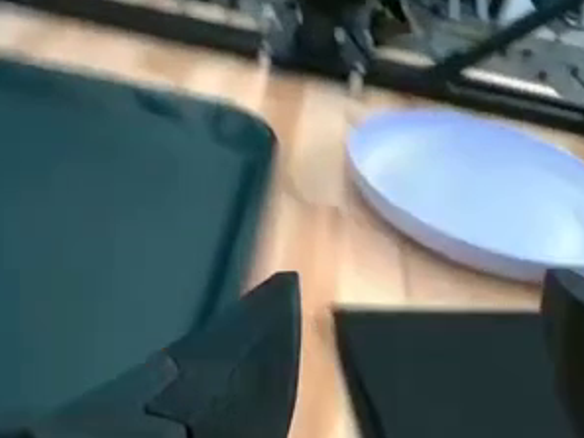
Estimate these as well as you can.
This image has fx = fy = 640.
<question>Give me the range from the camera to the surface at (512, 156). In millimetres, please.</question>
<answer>605 millimetres.</answer>
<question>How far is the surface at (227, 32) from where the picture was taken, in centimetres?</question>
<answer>77.3 centimetres.</answer>
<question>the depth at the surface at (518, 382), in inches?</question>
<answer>13.7 inches.</answer>
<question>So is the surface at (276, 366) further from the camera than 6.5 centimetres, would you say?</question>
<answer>Yes.</answer>
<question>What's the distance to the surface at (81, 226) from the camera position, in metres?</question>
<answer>0.406 metres.</answer>
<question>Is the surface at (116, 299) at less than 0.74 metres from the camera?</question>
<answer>Yes.</answer>
